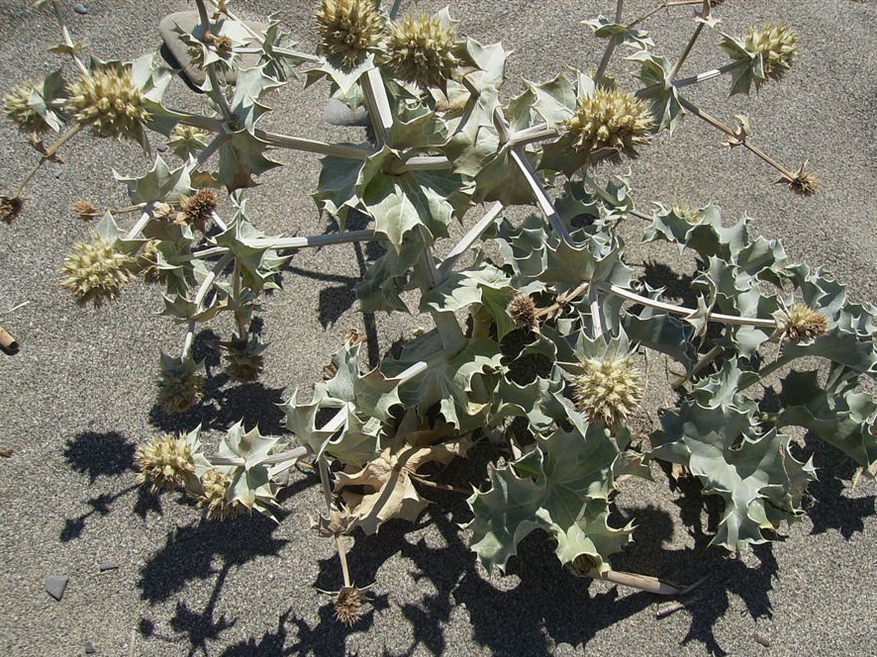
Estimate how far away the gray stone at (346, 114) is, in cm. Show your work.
Endpoints: (324, 109), (369, 121)
Actual size ≈ 2.7 cm
Size in pixels = √((369 - 324)² + (121 - 109)²) = 47 px
Focal length ≈ 1030 px
Distance from the camera = focal length · actual size / size in pixels = 1030 · 2.7 / 47 = 59.2 cm
